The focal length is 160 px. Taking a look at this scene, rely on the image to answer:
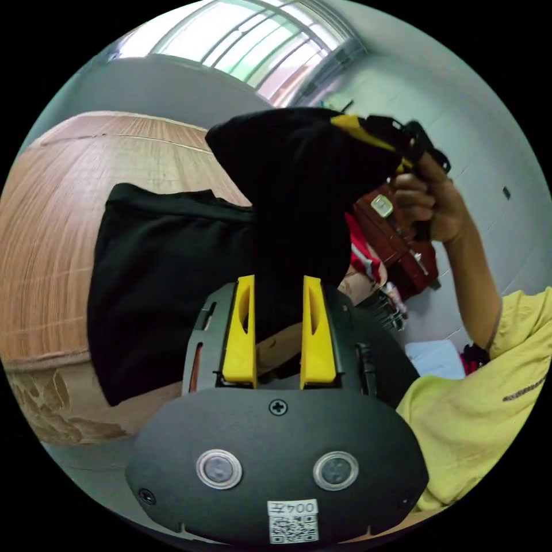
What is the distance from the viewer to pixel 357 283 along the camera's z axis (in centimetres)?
73.5

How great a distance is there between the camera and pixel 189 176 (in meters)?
0.417

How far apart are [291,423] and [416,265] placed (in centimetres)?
160.1

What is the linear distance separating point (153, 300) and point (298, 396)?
0.683ft

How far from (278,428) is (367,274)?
98.7cm

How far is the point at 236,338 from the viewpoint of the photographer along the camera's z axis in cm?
7.7

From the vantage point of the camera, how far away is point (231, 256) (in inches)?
11.14

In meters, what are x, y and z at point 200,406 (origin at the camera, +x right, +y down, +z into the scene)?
(-0.028, 0.044, 0.044)

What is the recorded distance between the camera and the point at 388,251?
1.199 m

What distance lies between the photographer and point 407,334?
1188 mm

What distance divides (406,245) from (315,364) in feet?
5.182

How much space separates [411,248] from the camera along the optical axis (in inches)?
44.62

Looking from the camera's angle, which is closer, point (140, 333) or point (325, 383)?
point (325, 383)

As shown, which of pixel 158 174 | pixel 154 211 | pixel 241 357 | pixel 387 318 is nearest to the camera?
pixel 241 357

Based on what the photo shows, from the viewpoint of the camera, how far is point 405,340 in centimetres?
118.0

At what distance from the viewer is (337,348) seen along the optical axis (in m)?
0.073

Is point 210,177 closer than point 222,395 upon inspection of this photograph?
No

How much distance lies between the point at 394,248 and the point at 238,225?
4.542 feet

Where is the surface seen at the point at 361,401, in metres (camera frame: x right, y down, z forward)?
(0.031, 0.044, 0.046)

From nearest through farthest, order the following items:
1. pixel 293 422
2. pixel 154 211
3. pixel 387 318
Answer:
pixel 293 422 → pixel 154 211 → pixel 387 318

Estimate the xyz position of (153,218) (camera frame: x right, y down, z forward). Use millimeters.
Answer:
(-213, -108, 217)

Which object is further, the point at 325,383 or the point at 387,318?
the point at 387,318

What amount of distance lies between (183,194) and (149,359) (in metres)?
0.355
